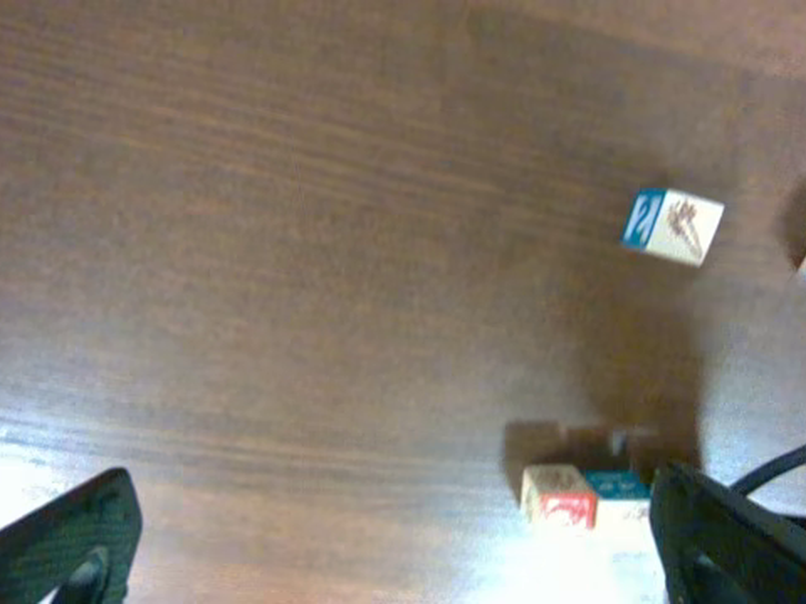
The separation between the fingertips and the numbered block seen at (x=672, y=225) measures 22.3 centimeters.
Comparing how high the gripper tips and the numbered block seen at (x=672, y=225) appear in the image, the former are lower.
